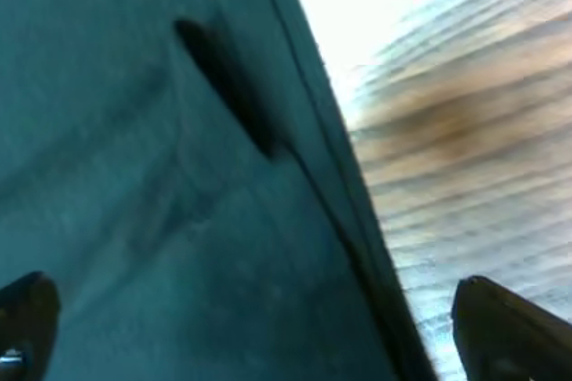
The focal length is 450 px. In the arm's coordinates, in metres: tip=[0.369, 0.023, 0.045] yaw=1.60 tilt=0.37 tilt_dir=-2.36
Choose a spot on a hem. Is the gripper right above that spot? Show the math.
Hem: pixel (300, 151)
Going straight down, the gripper lands at: (297, 216)
Gap right in the image: about 0.001 m
Gap up in the image: about 0.022 m
Image right, in the arm's axes = (cos(yaw), sin(yaw)) = (cos(1.60), sin(1.60)) = (-0.029, 1.000)
Image up, in the arm's axes = (-sin(yaw), cos(yaw)) = (-1.000, -0.029)
Move = gap right * image right + gap up * image up = 0.001 * (-0.029, 1.000) + 0.022 * (-1.000, -0.029) = (-0.022, 0.000) m
New position = tip + move = (0.369, 0.023) + (-0.022, 0.000) = (0.347, 0.023) m
Length of the move = sqrt((-0.022)^2 + 0.000^2) = 0.022 m
Lined up (within 0.02 m)? 0.022 >= 0.02, so no
